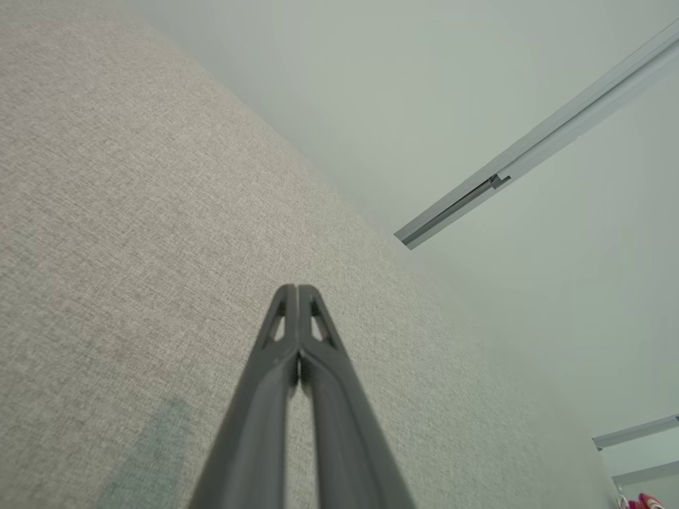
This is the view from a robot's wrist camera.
How far away does point (675,213) sit from the point where this was shot?
A) 0.73 metres
B) 1.17 metres
C) 1.88 metres
D) 0.45 metres

A

For my depth test, please say which of point (133,88) and point (304,144) is the farther object.
A) point (304,144)
B) point (133,88)

A

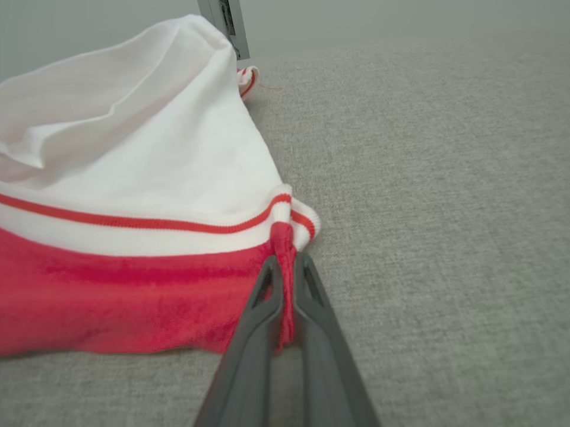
How far away does point (509,288) sit from the point where this was shot?
A) 0.09 metres
B) 0.06 metres

A

For my depth test, please say which of point (296,34) and point (373,108) is the farther object.
A) point (373,108)
B) point (296,34)

B

